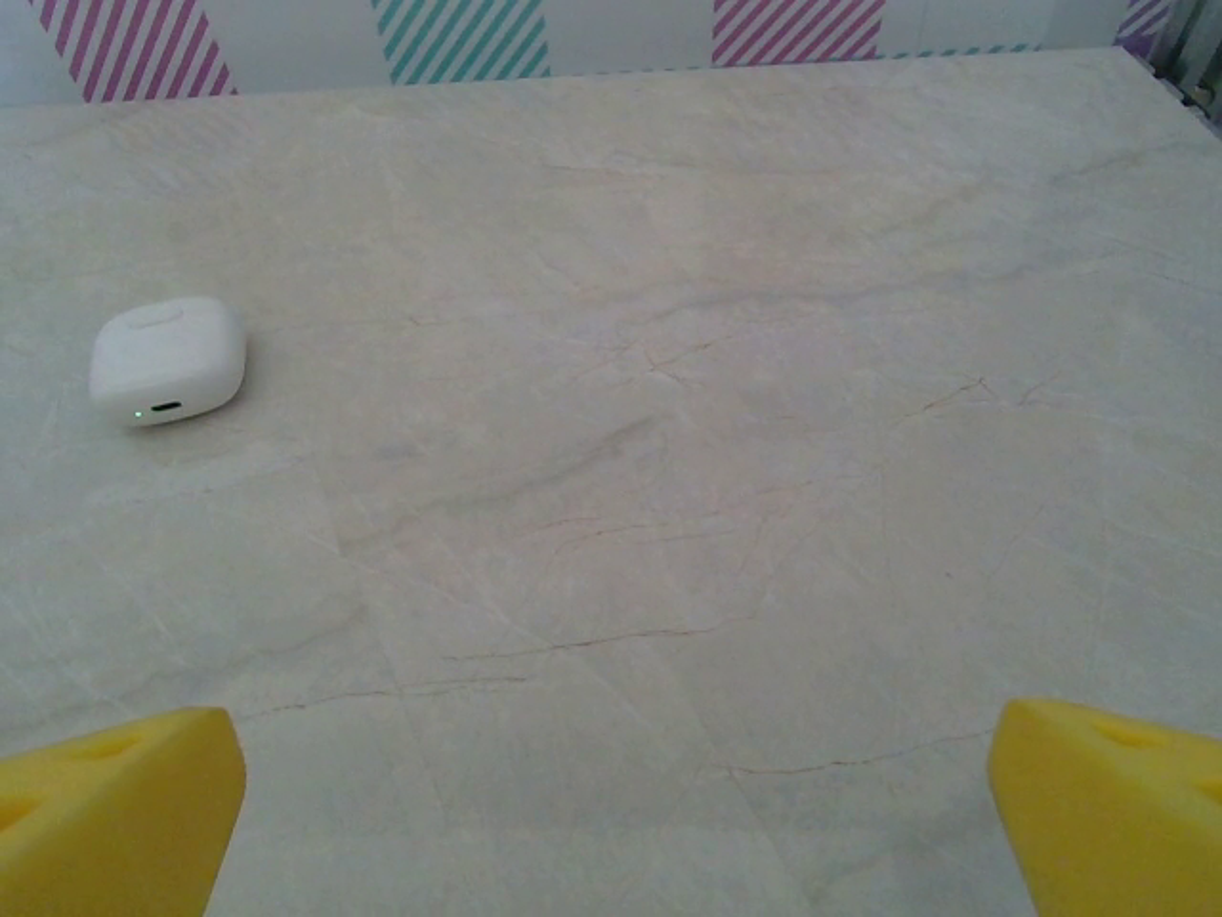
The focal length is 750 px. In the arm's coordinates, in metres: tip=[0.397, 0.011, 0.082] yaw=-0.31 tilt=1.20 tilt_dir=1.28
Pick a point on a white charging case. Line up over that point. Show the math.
White charging case: at (167, 363)
Spot straight below the gripper: (629, 886)
Offset right in the image: about -0.136 m
Offset up in the image: about 0.137 m
Image right, in the arm's axes = (cos(yaw), sin(yaw)) = (cos(-0.31), sin(-0.31)) = (0.952, -0.305)
Image up, in the arm's axes = (-sin(yaw), cos(yaw)) = (0.305, 0.952)
Move = offset right * image right + offset up * image up = -0.136 * (0.952, -0.305) + 0.137 * (0.305, 0.952) = (-0.088, 0.172) m
Goal = tip + move = (0.397, 0.011) + (-0.088, 0.172) = (0.309, 0.183) m
Length of the move = sqrt((-0.088)^2 + 0.172^2) = 0.193 m
Lined up before the move (within 0.02 m)? 0.193 >= 0.02, so no
